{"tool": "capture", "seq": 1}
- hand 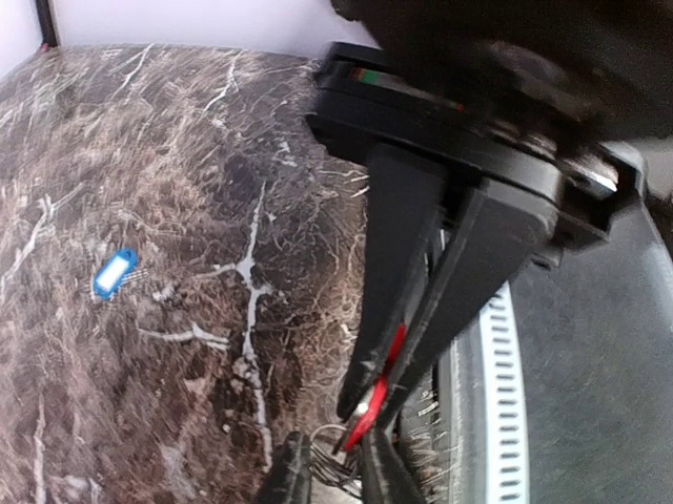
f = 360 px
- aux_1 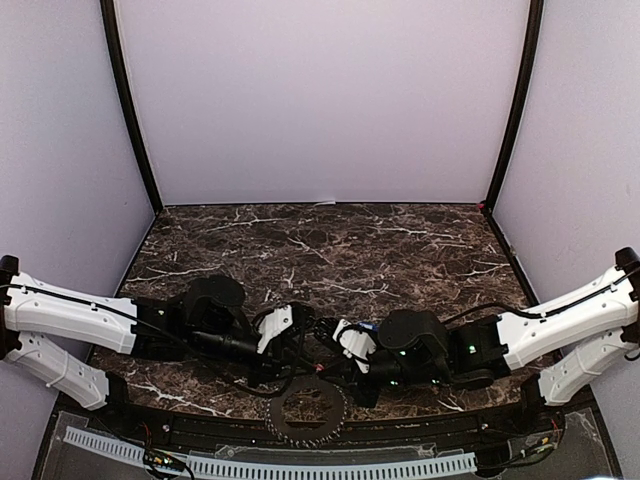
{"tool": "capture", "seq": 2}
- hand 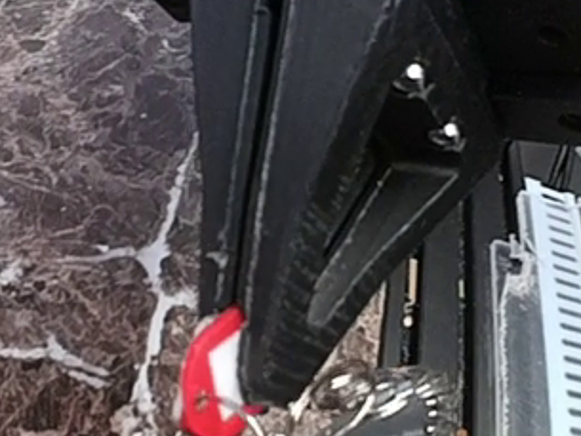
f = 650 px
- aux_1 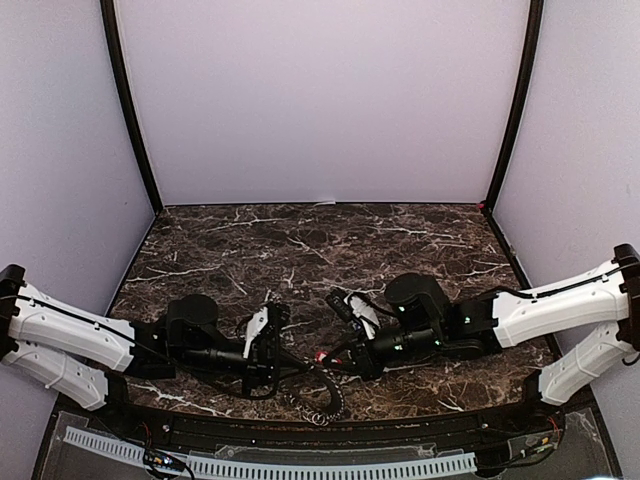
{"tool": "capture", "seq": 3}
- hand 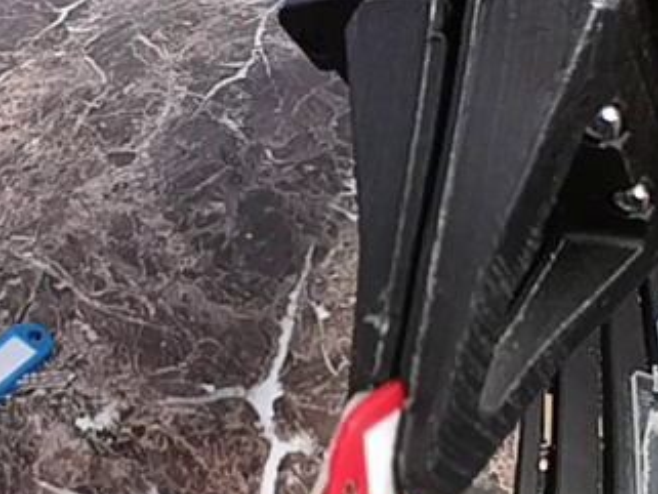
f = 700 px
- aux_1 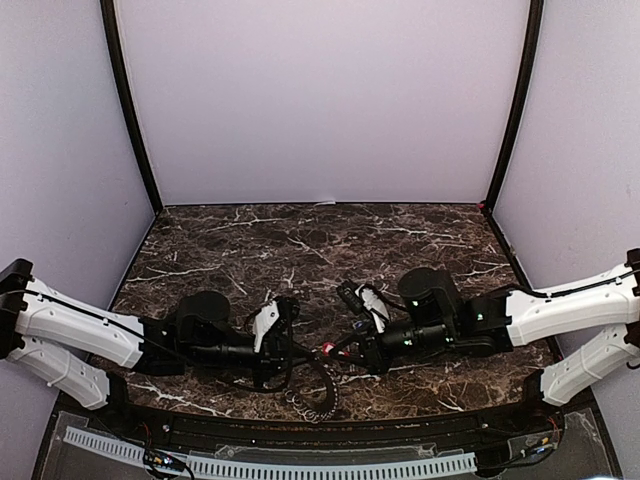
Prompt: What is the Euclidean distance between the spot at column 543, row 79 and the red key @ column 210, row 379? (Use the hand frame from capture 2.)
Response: A straight line from the spot at column 543, row 79 to the red key @ column 210, row 379 would be 0.091m long.

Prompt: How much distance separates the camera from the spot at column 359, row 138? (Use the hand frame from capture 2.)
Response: From the lens, the spot at column 359, row 138 is about 0.109m away.

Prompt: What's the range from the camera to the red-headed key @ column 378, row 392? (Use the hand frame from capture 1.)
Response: Seen from the camera, the red-headed key @ column 378, row 392 lies at a depth of 0.093m.

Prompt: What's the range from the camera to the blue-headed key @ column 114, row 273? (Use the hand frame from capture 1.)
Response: From where the picture was taken, the blue-headed key @ column 114, row 273 is about 0.258m away.

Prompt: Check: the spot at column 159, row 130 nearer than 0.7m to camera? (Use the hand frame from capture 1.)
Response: yes

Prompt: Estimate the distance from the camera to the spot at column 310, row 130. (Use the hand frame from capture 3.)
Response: The distance from the camera to the spot at column 310, row 130 is 0.447m.

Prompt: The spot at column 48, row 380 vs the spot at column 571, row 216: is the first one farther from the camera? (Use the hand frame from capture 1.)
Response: yes

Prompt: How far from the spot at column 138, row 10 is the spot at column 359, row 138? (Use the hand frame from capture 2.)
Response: The distance from the spot at column 359, row 138 to the spot at column 138, row 10 is 0.370m.

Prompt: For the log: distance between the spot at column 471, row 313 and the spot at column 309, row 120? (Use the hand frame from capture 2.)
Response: A string stretched from the spot at column 471, row 313 to the spot at column 309, row 120 would measure 0.244m.

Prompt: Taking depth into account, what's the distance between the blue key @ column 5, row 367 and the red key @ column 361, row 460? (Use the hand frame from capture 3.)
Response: Taking depth into account, the blue key @ column 5, row 367 and the red key @ column 361, row 460 are 0.223m apart.

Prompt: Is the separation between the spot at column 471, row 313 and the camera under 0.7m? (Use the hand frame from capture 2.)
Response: yes

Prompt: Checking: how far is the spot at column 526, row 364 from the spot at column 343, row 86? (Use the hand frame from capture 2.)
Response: From the spot at column 526, row 364 to the spot at column 343, row 86 it is 0.247m.

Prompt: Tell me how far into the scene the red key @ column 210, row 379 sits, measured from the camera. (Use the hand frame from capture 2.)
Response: The red key @ column 210, row 379 appears at a camera distance of 0.109m.

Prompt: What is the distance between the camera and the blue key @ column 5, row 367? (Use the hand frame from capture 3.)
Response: From the look of it, the blue key @ column 5, row 367 is 0.267m from the camera.

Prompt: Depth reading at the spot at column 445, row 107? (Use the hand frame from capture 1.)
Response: The spot at column 445, row 107 is at a depth of 0.082m.

